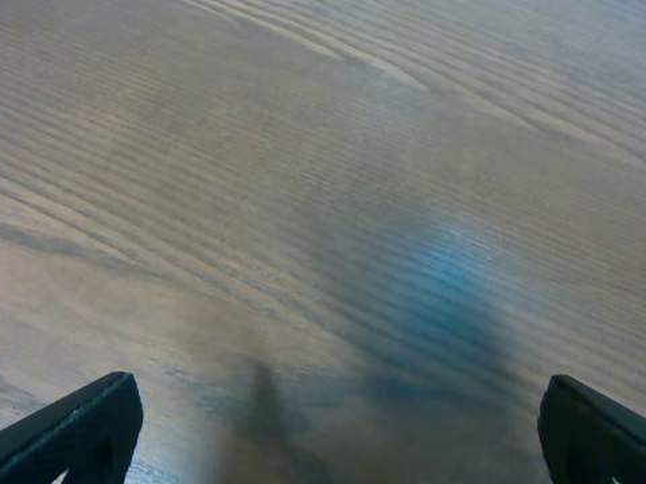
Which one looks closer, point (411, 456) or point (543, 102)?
point (411, 456)

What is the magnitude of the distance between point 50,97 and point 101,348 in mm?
150

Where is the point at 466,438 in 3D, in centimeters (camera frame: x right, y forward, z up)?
(5.9, 17.7, -8.1)

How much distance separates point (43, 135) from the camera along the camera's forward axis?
229mm

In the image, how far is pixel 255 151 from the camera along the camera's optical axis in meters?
0.239

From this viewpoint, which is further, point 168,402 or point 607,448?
point 168,402

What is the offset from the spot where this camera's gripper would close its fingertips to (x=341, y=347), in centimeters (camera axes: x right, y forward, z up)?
(0.6, 9.5, -1.2)

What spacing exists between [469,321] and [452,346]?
0.015 meters

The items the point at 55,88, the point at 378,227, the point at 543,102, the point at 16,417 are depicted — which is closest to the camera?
the point at 16,417

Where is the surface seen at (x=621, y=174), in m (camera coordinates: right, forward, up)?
(0.185, 0.263, 0.042)

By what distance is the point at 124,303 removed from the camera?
0.190 m

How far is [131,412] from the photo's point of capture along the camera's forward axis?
96 mm

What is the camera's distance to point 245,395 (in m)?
0.176

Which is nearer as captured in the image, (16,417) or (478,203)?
(16,417)

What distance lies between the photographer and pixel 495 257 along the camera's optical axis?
222 millimetres

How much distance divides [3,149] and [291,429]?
0.197 metres

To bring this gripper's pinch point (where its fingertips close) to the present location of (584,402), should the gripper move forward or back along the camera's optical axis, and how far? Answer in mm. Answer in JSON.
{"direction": "back", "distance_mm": 17}

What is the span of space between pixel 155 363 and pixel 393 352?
10.0 centimetres

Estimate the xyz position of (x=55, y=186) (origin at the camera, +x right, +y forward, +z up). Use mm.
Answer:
(-130, 215, 27)

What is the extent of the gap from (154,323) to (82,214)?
2.64 inches

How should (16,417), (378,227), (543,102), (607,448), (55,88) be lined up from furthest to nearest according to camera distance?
1. (543,102)
2. (55,88)
3. (378,227)
4. (16,417)
5. (607,448)

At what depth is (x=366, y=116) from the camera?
0.263m

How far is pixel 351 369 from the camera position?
18.6cm

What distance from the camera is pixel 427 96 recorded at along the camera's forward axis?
0.279 metres

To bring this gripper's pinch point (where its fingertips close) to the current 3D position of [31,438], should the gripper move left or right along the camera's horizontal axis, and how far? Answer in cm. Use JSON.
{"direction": "left", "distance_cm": 4.6}

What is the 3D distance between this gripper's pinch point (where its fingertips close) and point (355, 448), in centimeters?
9.0

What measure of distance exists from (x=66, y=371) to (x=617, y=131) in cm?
34.1
